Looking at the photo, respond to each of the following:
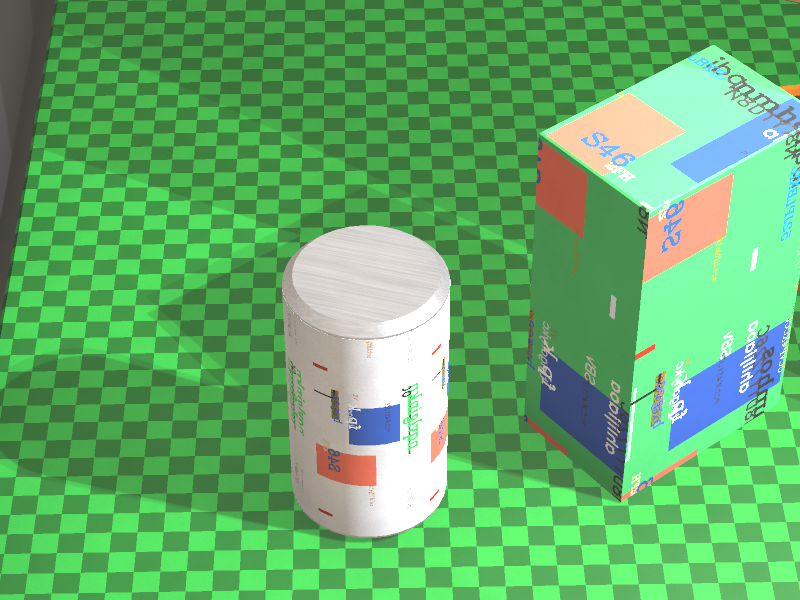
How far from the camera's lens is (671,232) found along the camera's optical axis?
834mm

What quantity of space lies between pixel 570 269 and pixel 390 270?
7.7 cm

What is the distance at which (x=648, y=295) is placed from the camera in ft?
2.783

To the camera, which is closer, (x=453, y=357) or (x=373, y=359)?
(x=373, y=359)

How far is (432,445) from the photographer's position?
88.7cm

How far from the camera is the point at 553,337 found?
91.1cm

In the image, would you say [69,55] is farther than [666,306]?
Yes

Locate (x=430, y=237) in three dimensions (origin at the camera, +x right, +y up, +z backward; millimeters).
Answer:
(15, 30, -1054)

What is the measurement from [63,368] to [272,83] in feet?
0.763

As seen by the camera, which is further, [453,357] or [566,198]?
[453,357]

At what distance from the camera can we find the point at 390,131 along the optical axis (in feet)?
3.662

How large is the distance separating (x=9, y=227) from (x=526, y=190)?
0.264 m

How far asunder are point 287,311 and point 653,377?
0.154 m

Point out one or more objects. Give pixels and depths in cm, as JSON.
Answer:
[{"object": "can", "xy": [367, 379], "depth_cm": 84.3}]

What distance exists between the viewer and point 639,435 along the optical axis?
2.964 feet

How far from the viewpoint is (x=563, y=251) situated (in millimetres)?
876

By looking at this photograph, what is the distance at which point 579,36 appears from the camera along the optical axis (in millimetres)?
1178

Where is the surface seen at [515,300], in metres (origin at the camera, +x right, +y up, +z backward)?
(0.054, 0.000, -1.020)
